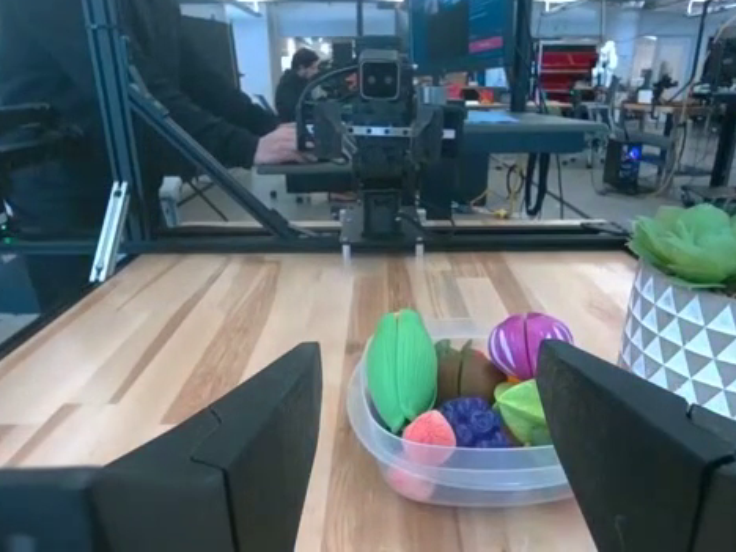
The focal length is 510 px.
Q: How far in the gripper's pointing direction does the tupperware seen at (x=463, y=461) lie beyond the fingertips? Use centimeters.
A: Approx. 13.1 cm.
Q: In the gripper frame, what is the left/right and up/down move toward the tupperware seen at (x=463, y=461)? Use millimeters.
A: Go 34 mm to the right and 141 mm down.
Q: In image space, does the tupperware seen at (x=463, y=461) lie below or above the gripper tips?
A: The tupperware seen at (x=463, y=461) appears below the gripper tips in the picture.
